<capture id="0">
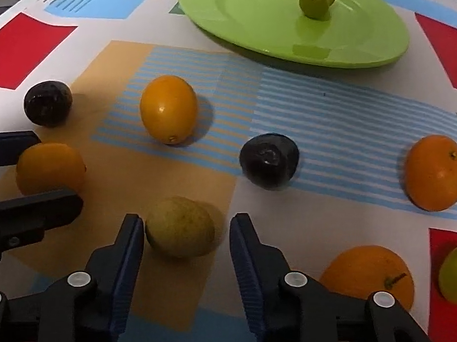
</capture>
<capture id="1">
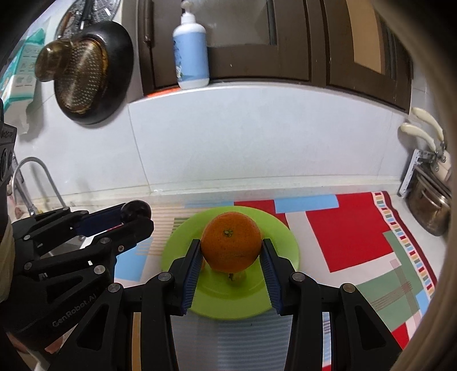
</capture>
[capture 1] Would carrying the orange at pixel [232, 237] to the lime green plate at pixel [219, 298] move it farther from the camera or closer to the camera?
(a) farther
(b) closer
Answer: (a) farther
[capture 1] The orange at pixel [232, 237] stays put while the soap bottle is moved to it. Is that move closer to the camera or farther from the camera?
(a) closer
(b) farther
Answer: (a) closer
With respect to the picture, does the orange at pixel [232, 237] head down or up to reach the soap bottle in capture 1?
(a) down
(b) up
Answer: (b) up
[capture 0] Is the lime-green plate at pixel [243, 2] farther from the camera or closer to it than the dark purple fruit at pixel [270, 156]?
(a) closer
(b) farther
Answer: (b) farther
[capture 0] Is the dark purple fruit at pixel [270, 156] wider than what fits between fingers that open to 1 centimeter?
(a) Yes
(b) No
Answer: (a) Yes
